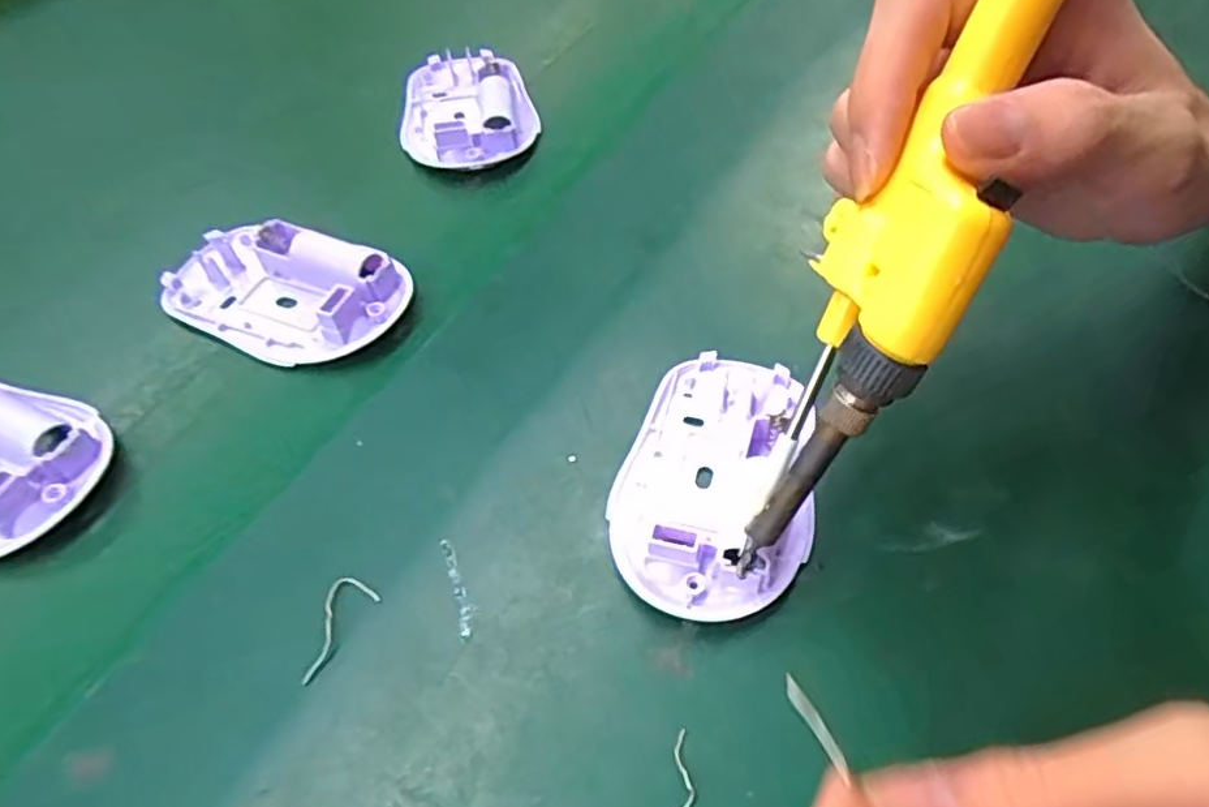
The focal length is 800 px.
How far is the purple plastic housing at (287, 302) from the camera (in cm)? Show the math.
Edges: (181, 264), (394, 328)
Physical span ≈ 8.4 cm
Apparent span = √((394 − 181)² + (328 − 264)²) = 222 px
Distance = focal length × physical span ÷ apparent span = 800 × 8.4 ÷ 222 = 30.3 cm
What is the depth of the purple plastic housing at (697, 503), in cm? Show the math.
Edges: (709, 350), (709, 623)
Physical span ≈ 8.7 cm
Apparent span = 623 − 350 = 273 px
Distance = focal length × physical span ÷ apparent span = 800 × 8.7 ÷ 273 = 25.5 cm
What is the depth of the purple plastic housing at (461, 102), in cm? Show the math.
Edges: (400, 120), (541, 121)
Physical span ≈ 6.8 cm
Apparent span = √((541 − 400)² + (121 − 120)²) = 141 px
Distance = focal length × physical span ÷ apparent span = 800 × 6.8 ÷ 141 = 38.6 cm
